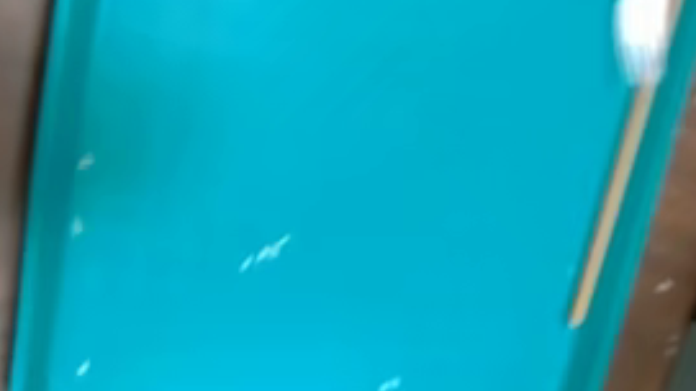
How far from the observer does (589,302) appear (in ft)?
1.476

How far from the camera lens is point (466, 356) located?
0.430m

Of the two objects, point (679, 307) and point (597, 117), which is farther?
point (679, 307)

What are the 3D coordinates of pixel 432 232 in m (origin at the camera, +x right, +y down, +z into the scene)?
(0.042, 0.019, 0.406)

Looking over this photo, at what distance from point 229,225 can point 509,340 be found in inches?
6.59

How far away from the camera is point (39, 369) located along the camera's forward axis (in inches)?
13.72

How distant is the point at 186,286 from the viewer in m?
0.367

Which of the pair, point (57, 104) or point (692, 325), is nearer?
point (57, 104)

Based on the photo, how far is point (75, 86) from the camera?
33.0cm

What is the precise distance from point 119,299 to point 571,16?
0.249 meters

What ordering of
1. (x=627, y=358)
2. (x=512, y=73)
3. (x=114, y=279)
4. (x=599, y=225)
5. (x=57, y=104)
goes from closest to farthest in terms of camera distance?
(x=57, y=104) < (x=114, y=279) < (x=512, y=73) < (x=599, y=225) < (x=627, y=358)

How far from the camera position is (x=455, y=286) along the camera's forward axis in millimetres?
418

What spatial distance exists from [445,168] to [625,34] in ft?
0.375

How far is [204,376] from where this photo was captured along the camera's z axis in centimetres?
38.0

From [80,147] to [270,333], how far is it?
11.7 centimetres

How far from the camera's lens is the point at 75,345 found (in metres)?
0.355

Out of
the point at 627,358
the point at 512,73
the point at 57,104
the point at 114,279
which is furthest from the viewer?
the point at 627,358

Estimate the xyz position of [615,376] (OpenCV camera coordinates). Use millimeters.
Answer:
(159, 108, 480)

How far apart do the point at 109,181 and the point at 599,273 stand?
0.259 m

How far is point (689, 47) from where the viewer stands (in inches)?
16.61

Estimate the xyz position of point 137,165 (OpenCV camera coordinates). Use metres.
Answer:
(-0.085, -0.011, 0.349)

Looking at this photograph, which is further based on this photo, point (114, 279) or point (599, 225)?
point (599, 225)

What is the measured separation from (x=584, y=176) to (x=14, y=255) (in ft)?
0.901
